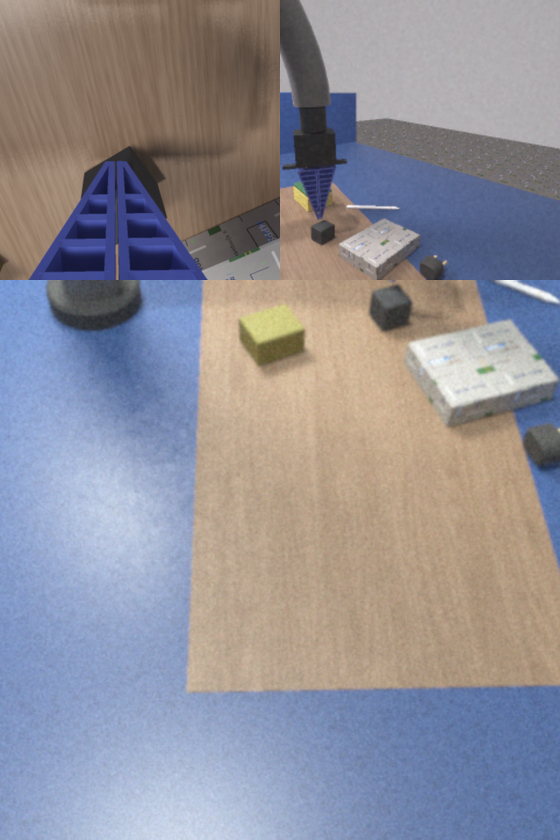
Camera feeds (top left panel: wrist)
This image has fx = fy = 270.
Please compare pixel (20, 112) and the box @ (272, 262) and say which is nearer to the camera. pixel (20, 112)
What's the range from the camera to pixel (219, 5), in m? approx. 0.116 meters
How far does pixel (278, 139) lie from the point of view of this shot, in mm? approx. 150 millimeters
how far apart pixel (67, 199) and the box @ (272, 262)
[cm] approx. 11.6 centimeters
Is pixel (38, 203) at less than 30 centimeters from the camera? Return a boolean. true
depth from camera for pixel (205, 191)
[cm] approx. 16.1 centimeters
